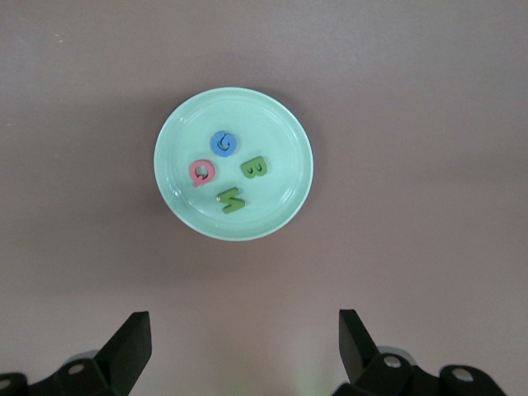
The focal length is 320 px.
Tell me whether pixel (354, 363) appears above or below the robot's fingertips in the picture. In the picture, pixel (354, 363) is below the robot's fingertips.
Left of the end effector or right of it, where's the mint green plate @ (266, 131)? Right, no doubt.
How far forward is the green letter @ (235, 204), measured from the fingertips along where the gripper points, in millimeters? Around 276 millimeters to go.
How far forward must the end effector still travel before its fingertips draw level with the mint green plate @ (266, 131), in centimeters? 25.4 centimeters from the fingertips.
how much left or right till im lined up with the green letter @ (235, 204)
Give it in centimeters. Looks like 2.8 centimeters left.
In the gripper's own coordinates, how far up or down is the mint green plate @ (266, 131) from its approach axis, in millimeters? It's 117 millimeters up in the gripper's frame.
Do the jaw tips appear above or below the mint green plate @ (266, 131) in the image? The jaw tips appear below the mint green plate @ (266, 131) in the image.
